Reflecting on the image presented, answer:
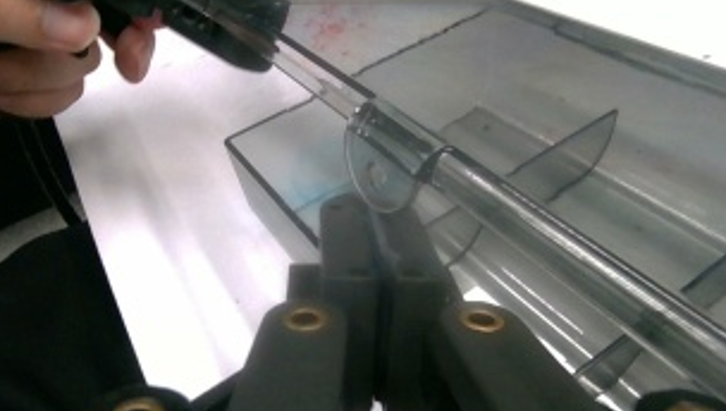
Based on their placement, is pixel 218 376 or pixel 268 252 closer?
pixel 218 376

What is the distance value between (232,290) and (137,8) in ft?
0.326

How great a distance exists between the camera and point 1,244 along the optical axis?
45.42 inches

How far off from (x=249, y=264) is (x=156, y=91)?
15.7 centimetres

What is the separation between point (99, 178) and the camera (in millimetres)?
245

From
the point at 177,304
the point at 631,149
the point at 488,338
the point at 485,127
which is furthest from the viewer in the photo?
the point at 485,127

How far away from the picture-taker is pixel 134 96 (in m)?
0.294

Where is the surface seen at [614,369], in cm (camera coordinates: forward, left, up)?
(13.4, -6.3, -4.1)

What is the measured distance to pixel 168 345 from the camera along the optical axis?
0.557 ft

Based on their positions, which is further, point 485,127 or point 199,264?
point 485,127

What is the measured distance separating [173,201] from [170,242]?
0.082ft

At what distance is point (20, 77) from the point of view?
198mm

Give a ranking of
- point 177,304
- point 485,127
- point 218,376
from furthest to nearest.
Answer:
point 485,127 > point 177,304 > point 218,376

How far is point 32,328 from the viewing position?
26.0 centimetres

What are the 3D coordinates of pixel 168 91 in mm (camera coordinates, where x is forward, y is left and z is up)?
(293, 113, 65)

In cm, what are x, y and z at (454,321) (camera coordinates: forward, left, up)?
(7.1, -1.2, -1.6)

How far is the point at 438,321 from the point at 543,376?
0.61 inches

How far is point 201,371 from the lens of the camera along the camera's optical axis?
0.161 metres

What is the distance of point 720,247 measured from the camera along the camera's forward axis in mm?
172

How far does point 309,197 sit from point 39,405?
6.41 inches

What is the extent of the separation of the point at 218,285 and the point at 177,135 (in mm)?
108

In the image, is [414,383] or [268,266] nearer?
[414,383]

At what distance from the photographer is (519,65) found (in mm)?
214
